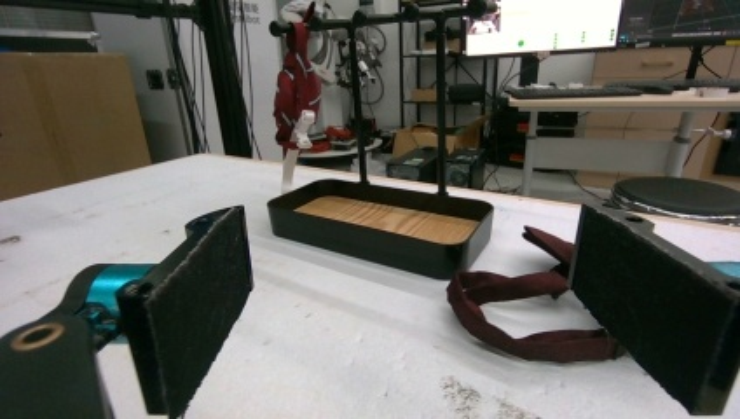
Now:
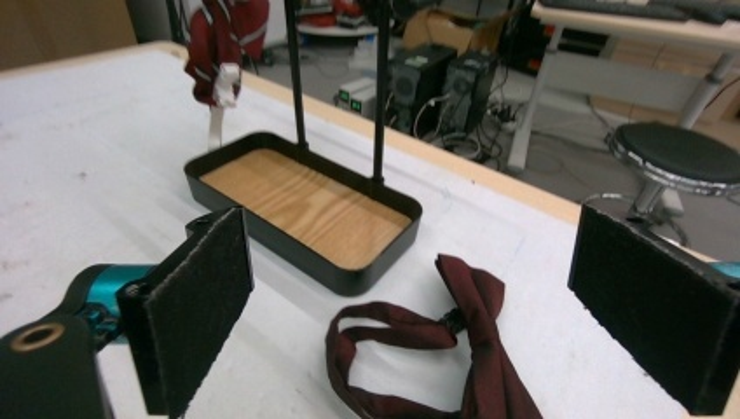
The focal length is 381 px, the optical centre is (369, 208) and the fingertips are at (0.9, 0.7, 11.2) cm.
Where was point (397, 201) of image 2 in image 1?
[465, 206]
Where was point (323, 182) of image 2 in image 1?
[390, 209]
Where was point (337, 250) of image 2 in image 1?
[433, 237]
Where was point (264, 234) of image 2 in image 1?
[356, 240]
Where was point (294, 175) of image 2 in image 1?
[361, 208]
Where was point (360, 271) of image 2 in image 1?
[461, 245]
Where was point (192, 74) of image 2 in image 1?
[279, 118]
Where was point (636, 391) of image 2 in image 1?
out of view
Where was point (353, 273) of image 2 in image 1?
[456, 247]
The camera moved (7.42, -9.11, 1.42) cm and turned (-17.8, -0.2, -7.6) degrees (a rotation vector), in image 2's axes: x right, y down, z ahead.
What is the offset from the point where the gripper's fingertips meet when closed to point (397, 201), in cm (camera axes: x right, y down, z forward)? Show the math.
Same point in image 1: (465, 206)
Lens distortion: small
Corrected for the turn = (465, 206) rotated by (17.8, 0.2, 7.6) degrees = (478, 98)
Parallax in y = 98 - 201 = -103 px
Pixels from centre = 98 - 208 = -110 px
Depth = (focal length · move down - pixels from centre · move ahead) / parallax = (381 · (-9.11) - (-110) · 1.42) / (-103) = (-3470.91 - (-156.2)) / (-103) = -3314.71 / (-103) = 32.2 cm
Right of the camera = (x - centre x) · depth / focal length = (397 - 369) · 32.2 / 381 = 2.4 cm
Down from the camera = (y - centre y) · depth / focal length = (201 - 208) · 32.2 / 381 = -0.6 cm
Offset = (right, down, depth) - fingertips = (2.4, -0.6, 32.2) - (0.9, 0.7, 11.2) = (1.5, -1.3, 21.0) cm
Is that point where the fingertips would close? no
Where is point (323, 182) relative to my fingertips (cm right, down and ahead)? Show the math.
Same point in image 1: (390, 209)
Lens distortion: small
Corrected for the turn = (390, 209) rotated by (17.8, 0.2, 7.6) degrees = (400, 90)
Parallax in y = 90 - 182 = -92 px
Pixels from centre = 90 - 208 = -118 px
Depth = (focal length · move down - pixels from centre · move ahead) / parallax = (381 · (-9.11) - (-118) · 1.42) / (-92) = (-3470.91 - (-167.56)) / (-92) = -3303.35 / (-92) = 35.9 cm
Right of the camera = (x - centre x) · depth / focal length = (323 - 369) · 35.9 / 381 = -4.3 cm
Down from the camera = (y - centre y) · depth / focal length = (182 - 208) · 35.9 / 381 = -2.4 cm
Offset = (right, down, depth) - fingertips = (-4.3, -2.4, 35.9) - (0.9, 0.7, 11.2) = (-5.2, -3.1, 24.7) cm
Is that point where the fingertips would close? no
